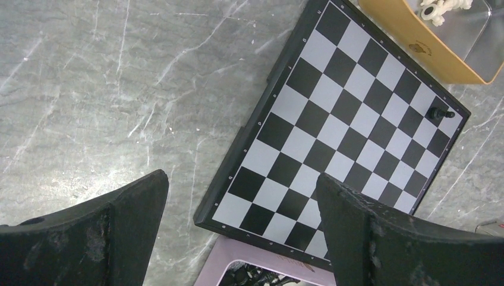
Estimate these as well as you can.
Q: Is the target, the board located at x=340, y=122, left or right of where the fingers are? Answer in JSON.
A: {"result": "right"}
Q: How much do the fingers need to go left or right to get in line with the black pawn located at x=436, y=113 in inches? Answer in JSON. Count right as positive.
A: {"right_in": 9.6}
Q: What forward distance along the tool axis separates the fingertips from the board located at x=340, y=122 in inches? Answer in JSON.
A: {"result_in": 4.9}
